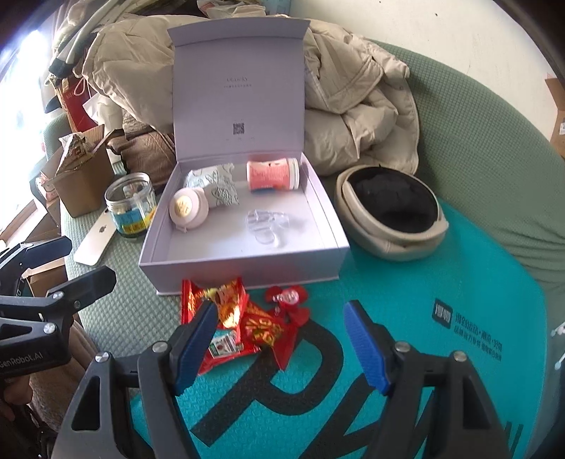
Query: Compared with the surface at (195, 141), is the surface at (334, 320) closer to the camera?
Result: Yes
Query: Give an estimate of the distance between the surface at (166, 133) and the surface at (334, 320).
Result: The straight-line distance between the surface at (166, 133) and the surface at (334, 320) is 16.3 inches.
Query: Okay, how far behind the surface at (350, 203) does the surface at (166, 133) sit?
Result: The distance from the camera to the surface at (166, 133) exceeds that to the surface at (350, 203) by 2.1 inches.
